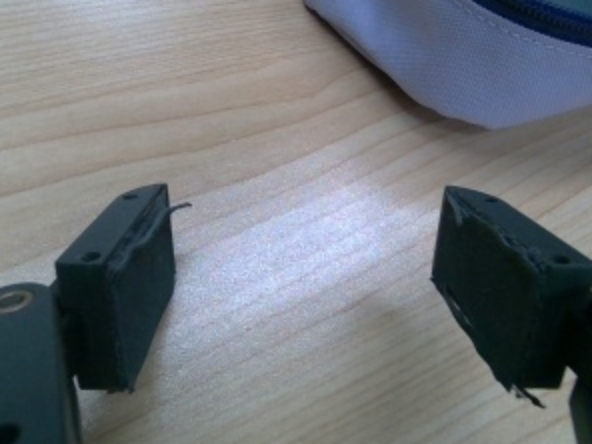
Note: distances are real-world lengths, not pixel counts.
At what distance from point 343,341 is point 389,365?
0.013 metres

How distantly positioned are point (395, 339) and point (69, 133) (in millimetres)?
103

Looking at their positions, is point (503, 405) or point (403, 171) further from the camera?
point (403, 171)

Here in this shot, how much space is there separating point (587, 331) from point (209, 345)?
73 mm

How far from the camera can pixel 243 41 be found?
15.1 cm

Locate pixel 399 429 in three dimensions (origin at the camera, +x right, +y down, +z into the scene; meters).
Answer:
(0.024, 0.048, 0.101)

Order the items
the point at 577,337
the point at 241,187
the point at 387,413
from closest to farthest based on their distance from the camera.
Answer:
the point at 577,337, the point at 387,413, the point at 241,187

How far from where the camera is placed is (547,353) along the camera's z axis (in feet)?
0.239

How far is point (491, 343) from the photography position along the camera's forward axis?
0.082m

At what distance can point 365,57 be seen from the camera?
6.16 inches

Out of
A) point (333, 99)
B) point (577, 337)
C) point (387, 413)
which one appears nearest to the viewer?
point (577, 337)

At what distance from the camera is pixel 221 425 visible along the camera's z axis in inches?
3.64

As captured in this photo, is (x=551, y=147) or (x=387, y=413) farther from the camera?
(x=551, y=147)

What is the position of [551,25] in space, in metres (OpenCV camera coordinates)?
(0.066, -0.051, 0.115)

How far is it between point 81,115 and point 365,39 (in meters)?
0.096

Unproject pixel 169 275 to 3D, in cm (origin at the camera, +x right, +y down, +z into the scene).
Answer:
(-2.9, 1.2, 9.7)

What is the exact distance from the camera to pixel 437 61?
0.436 ft

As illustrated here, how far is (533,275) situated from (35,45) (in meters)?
0.145

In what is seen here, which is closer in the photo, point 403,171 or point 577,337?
point 577,337

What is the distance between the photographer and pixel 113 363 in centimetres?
6.7

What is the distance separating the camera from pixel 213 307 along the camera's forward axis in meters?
0.104

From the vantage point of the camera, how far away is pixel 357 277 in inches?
4.61

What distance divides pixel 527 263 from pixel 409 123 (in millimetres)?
88
